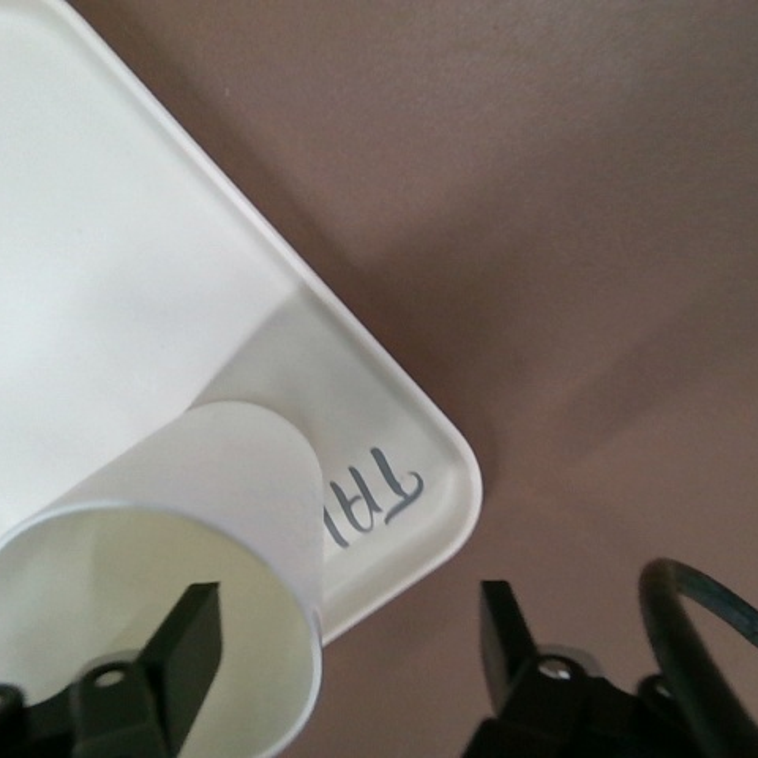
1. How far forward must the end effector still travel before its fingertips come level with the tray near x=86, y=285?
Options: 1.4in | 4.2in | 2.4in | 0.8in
1.4in
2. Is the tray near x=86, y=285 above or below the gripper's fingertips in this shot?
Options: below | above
above
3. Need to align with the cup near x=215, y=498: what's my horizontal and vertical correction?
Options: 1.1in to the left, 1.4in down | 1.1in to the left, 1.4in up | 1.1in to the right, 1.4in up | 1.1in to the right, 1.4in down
1.1in to the left, 1.4in up
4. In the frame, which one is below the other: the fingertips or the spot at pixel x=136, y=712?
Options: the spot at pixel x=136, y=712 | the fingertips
the spot at pixel x=136, y=712
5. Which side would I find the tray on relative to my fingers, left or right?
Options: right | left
left
